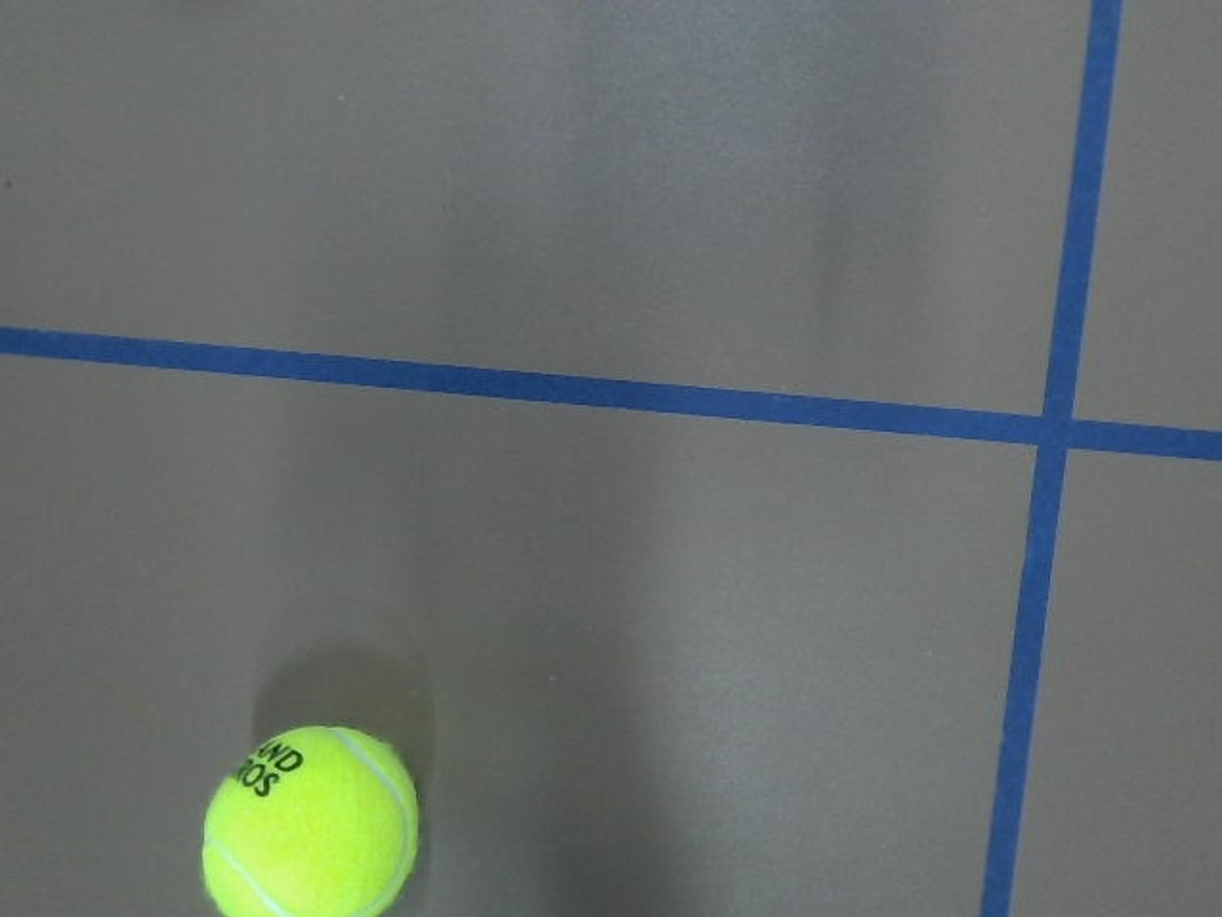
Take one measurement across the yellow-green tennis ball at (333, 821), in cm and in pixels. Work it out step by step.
Real size ≈ 6.6 cm
Opposite edges: (205, 821), (417, 821)
Size in pixels = 417 − 205 = 212 px
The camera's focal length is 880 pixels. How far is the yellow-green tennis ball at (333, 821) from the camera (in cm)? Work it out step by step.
Distance from the camera = focal length × real size ÷ size in pixels = 880 × 6.6 ÷ 212 = 27.4 cm
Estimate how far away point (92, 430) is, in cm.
32.8
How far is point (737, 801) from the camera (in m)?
0.321
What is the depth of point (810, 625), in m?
0.315
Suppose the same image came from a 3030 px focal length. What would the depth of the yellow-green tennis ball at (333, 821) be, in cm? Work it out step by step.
Distance from the camera = focal length × real size ÷ size in pixels = 3030 × 6.6 ÷ 212 = 94.3 cm
